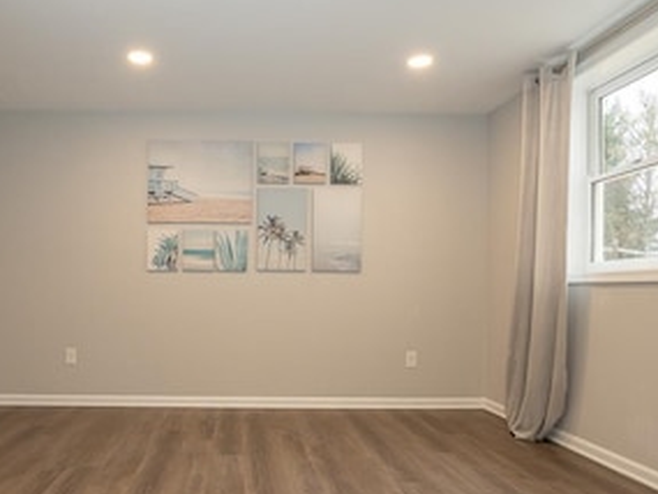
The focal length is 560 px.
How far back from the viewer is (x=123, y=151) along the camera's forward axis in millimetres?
4516

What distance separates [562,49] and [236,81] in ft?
6.73

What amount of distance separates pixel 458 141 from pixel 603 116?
132 cm

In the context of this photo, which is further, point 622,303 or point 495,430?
point 495,430

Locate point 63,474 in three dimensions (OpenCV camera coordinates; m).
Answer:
(-1.38, 1.18, 2.62)

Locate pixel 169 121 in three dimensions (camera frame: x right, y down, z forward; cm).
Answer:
(-136, -102, 459)

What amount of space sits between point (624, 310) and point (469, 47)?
176 centimetres

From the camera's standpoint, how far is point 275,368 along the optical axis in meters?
4.59

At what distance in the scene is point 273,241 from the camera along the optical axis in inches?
183

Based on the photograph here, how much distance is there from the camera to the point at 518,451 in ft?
11.7

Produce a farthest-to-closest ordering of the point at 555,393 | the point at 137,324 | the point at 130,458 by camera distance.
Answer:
the point at 137,324, the point at 555,393, the point at 130,458

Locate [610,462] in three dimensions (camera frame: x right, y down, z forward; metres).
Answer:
(1.50, 1.21, 3.28)

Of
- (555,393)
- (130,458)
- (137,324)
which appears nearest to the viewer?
(130,458)

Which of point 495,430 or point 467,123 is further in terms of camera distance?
point 467,123

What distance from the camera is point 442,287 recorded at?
491 centimetres

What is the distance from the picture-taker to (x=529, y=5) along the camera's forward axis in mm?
3234

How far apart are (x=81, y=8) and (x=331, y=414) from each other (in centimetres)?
326

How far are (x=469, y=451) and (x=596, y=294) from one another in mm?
1178

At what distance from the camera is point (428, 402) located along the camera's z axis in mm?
4792

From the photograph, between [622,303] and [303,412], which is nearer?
[622,303]

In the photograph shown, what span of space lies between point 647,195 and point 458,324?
1.87 meters

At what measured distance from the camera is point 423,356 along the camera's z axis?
4.83 metres

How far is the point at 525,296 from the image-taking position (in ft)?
13.2
